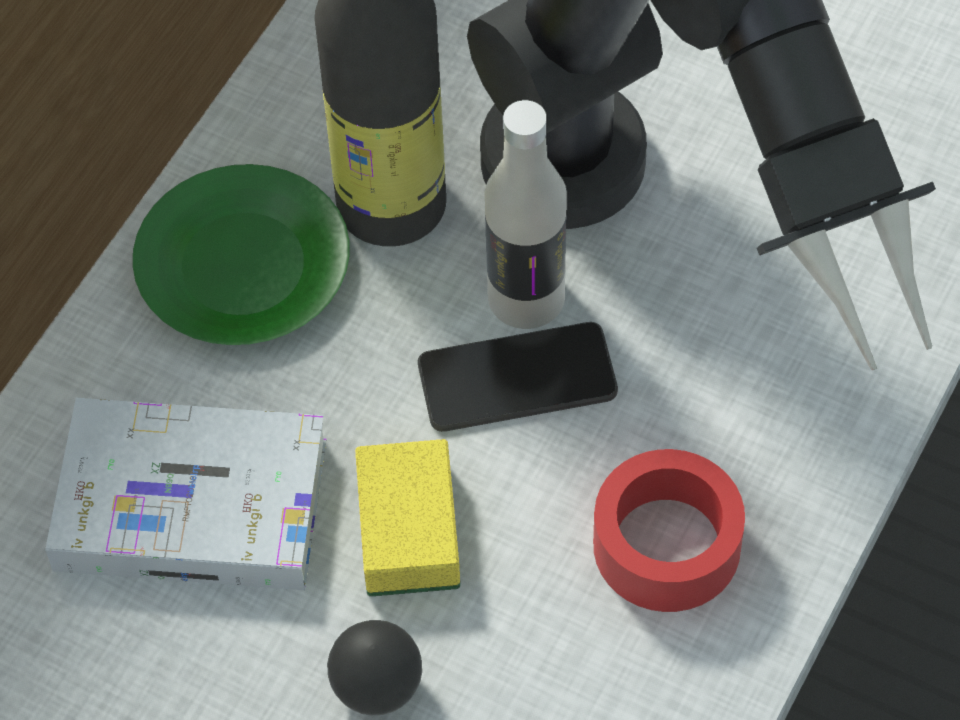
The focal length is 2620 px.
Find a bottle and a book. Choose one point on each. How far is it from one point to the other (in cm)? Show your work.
Bottle: pixel (525, 225), depth ≈ 189.7 cm
Book: pixel (187, 494), depth ≈ 190.7 cm
Difference in the image plane ≈ 31.4 cm
Depth difference = 190.7 - 189.7 = 1.0 cm
Straight-line distance = √(difference in the image plane² + depth difference²) = √(31.4² + 1.0²) = 31.4 cm
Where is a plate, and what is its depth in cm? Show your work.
Position in the image: (241, 254)
Opposite edges: (133, 254), (349, 254)
Size in pixels = 349 - 133 = 216 px
Real size ≈ 16.8 cm
Depth = focal length × real size / size in pixels = 2620 × 16.8 / 216 = 203.8 cm
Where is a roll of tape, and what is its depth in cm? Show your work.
Position in the image: (679, 485)
Opposite edges: (665, 611), (672, 449)
Size in pixels = √((672 - 665)² + (611 - 449)²) = 162 px
Real size ≈ 11.8 cm
Depth = focal length × real size / size in pixels = 2620 × 11.8 / 162 = 190.8 cm
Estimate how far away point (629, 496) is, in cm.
190.7
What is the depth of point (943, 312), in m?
2.016
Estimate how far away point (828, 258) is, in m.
1.745
